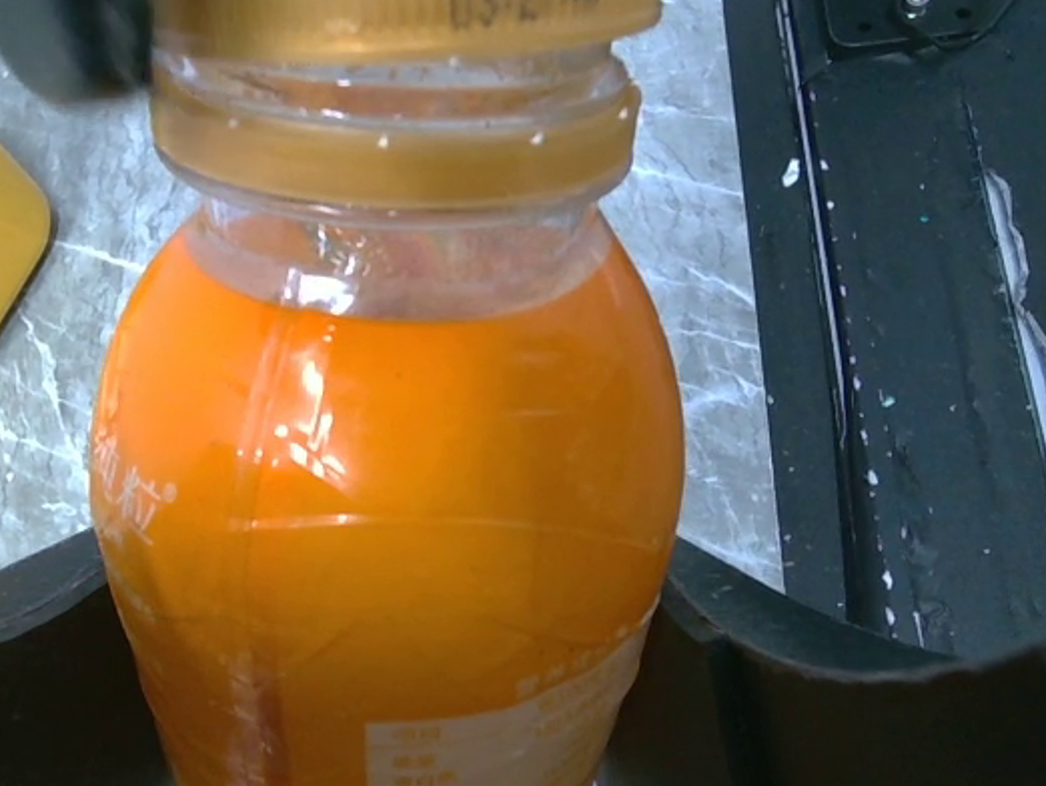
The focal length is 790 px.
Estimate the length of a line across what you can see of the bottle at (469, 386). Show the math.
Actual span: about 5.6 cm
Edge pixels: (101, 386), (676, 386)
Apparent span = 676 - 101 = 575 px
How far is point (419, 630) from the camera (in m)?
0.06
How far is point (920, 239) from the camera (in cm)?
32.6
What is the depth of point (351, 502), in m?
0.06
